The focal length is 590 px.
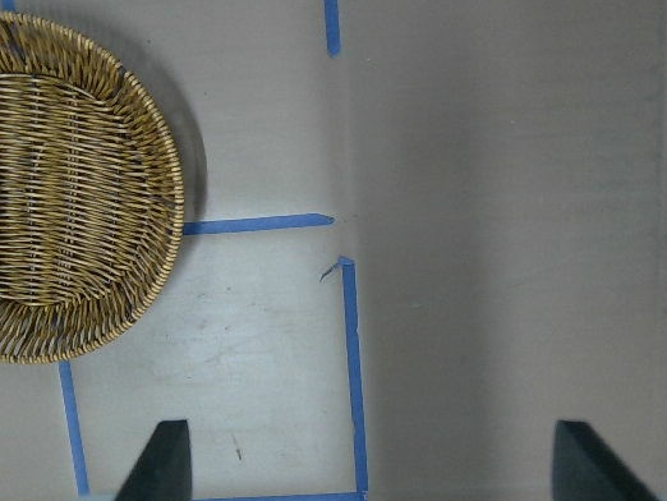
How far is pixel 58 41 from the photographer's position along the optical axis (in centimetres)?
39.8

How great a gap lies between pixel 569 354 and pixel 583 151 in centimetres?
15.8

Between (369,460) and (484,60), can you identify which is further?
(369,460)

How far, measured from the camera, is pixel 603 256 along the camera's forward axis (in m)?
0.461

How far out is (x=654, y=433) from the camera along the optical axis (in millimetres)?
487

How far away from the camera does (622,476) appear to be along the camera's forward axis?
12.1 centimetres

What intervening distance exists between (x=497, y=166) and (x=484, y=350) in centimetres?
14.4

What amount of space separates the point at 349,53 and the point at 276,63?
0.054 meters

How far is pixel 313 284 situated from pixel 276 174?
9.0 centimetres

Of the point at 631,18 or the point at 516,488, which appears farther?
the point at 516,488

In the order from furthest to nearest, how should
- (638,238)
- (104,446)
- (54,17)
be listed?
(104,446), (638,238), (54,17)

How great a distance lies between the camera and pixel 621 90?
0.439 metres

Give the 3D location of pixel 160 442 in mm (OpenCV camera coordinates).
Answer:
(-39, 43, 132)

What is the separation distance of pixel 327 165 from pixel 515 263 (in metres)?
0.163

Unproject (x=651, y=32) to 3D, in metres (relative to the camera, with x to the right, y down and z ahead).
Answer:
(0.228, -0.157, 0.432)

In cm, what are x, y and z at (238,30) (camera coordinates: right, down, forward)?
(-7.0, -16.1, 42.9)

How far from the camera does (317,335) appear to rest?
47.2 centimetres

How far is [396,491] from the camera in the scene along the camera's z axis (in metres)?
0.497

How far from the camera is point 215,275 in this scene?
463 millimetres

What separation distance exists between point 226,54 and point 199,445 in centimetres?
31.4

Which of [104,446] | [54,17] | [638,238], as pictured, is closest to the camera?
[54,17]

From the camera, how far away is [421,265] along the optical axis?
1.514ft
